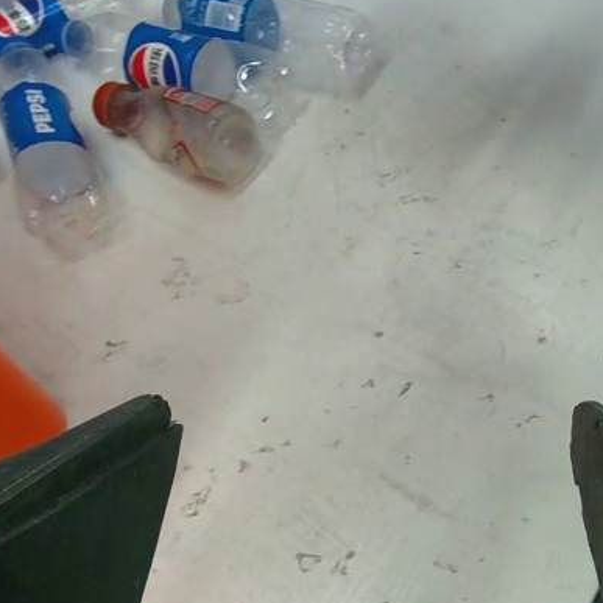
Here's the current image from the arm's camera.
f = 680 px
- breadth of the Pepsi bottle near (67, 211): 0.05 metres.
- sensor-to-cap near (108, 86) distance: 0.55 metres.
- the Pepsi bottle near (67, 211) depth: 0.48 metres.
